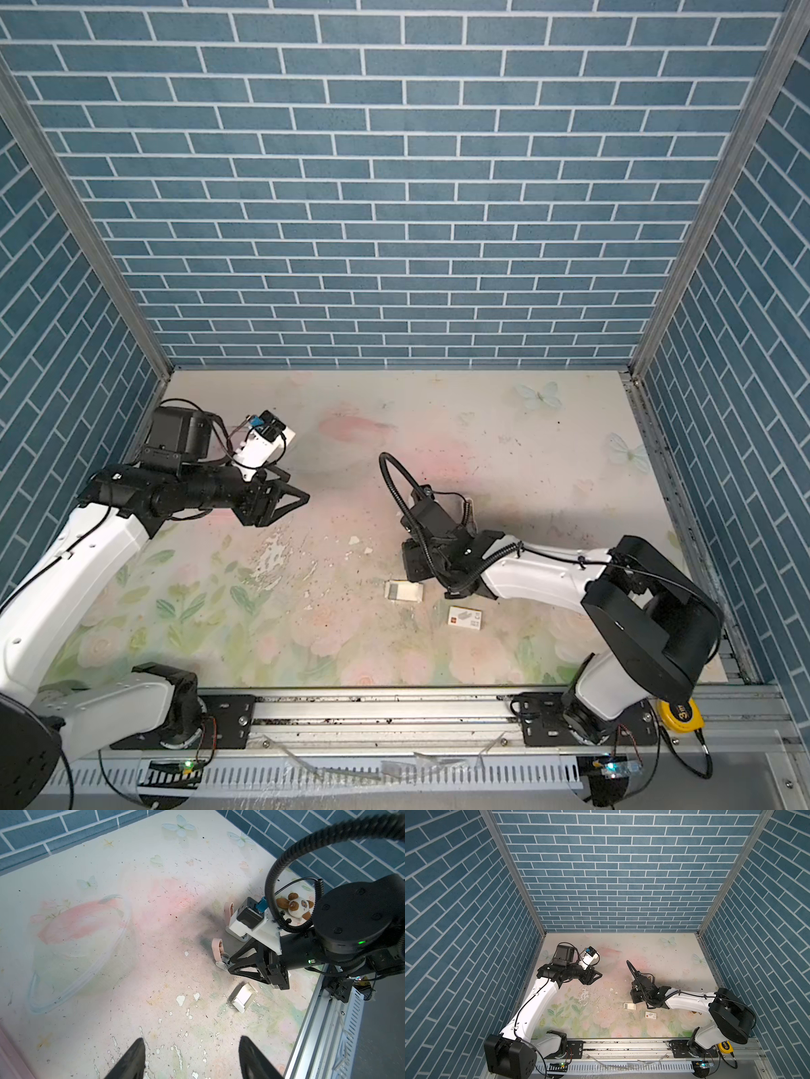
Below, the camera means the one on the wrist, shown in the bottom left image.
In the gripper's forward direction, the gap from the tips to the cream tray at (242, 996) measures 20.5 cm.
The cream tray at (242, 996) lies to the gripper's right.
